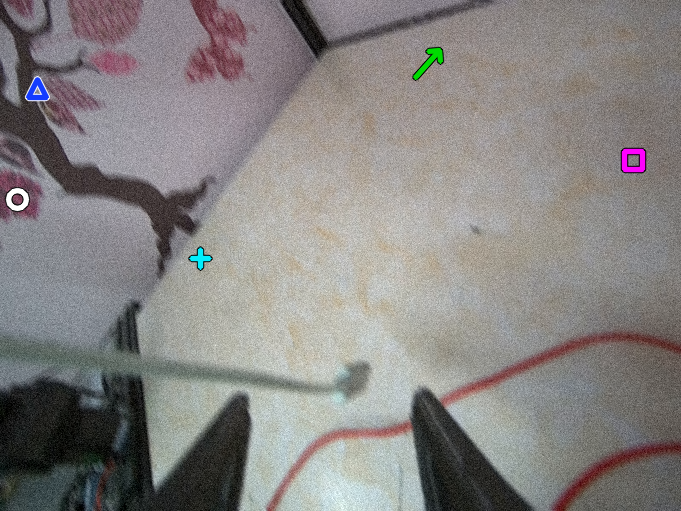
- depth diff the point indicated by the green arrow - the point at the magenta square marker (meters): 0.184
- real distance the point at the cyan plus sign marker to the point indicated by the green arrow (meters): 0.509
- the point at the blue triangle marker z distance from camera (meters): 0.450
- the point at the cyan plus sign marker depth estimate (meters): 0.538
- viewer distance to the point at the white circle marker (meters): 0.483
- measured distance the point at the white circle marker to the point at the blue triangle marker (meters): 0.185
